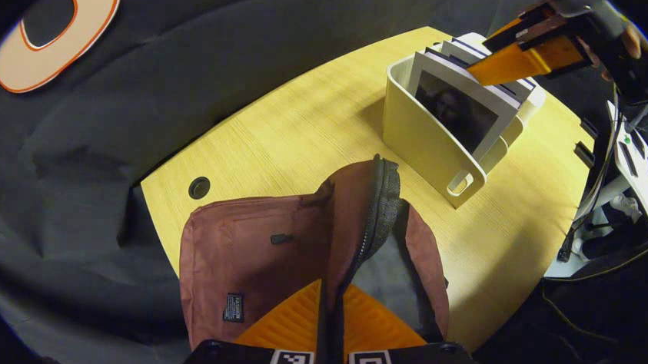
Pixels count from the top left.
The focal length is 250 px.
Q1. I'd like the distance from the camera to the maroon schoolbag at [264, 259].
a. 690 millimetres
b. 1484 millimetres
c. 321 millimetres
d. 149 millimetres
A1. c

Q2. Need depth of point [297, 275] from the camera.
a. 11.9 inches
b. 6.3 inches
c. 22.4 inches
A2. a

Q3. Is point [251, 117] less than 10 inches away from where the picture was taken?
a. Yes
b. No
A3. b

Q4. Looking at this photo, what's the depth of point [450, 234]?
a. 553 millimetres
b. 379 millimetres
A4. b

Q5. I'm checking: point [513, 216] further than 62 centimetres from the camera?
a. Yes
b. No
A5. b

